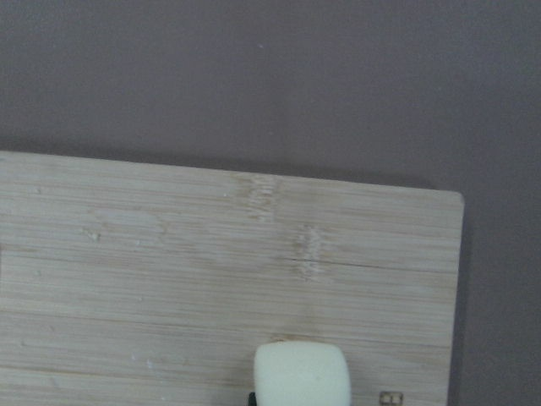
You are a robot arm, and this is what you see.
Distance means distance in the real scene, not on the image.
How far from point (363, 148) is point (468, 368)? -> Around 0.110 meters.
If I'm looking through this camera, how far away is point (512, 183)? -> 0.179 meters, roughly.
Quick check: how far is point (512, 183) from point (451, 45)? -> About 0.069 meters apart.
